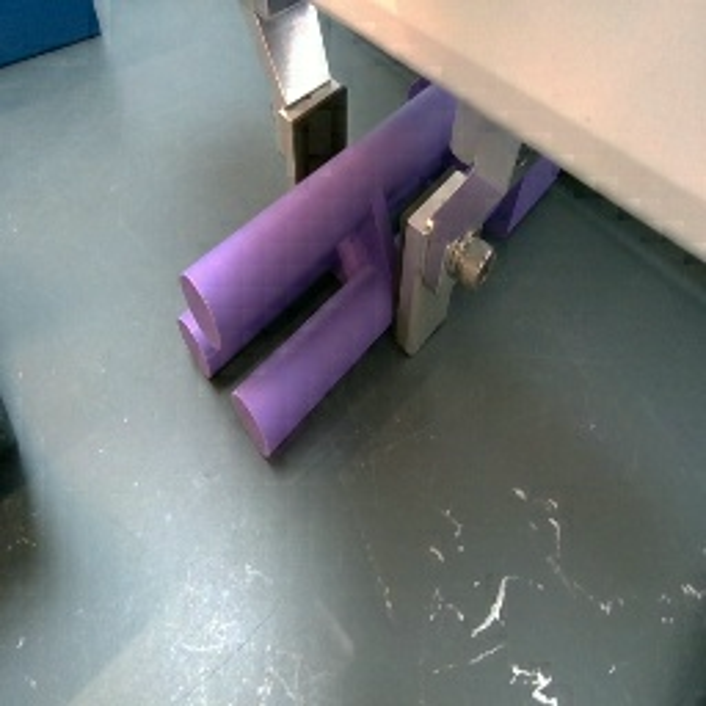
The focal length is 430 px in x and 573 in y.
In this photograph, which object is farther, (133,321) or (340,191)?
(133,321)

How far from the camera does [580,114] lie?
0.207ft

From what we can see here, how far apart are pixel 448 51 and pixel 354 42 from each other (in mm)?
190

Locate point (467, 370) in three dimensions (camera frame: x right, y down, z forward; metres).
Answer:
(0.038, 0.004, 0.135)

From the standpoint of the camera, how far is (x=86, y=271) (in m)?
0.147

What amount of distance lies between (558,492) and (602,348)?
0.048 metres

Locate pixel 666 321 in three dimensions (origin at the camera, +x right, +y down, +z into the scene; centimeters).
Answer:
(11.3, -0.8, 15.0)

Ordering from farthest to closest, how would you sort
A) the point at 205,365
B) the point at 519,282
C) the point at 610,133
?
the point at 519,282, the point at 205,365, the point at 610,133

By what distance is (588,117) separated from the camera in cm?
6.2

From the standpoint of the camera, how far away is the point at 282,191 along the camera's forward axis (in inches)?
6.83

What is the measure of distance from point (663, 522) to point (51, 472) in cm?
16.3

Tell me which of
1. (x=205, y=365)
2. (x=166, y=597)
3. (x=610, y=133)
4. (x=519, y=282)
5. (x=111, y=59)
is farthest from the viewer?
(x=111, y=59)

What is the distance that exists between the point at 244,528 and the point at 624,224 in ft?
0.561

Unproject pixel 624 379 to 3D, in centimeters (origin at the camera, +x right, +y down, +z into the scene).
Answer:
(9.0, 0.6, 13.7)

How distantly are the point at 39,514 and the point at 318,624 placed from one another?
7.2cm

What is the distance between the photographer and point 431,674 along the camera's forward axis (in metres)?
0.094

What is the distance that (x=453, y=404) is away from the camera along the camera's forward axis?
0.129 metres

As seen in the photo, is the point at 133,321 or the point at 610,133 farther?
the point at 133,321

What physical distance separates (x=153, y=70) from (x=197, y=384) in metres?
0.153

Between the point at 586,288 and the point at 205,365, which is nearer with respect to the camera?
the point at 205,365

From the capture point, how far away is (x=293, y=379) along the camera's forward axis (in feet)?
0.371

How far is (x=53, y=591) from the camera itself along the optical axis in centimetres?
9.8

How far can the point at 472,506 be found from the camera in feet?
0.374
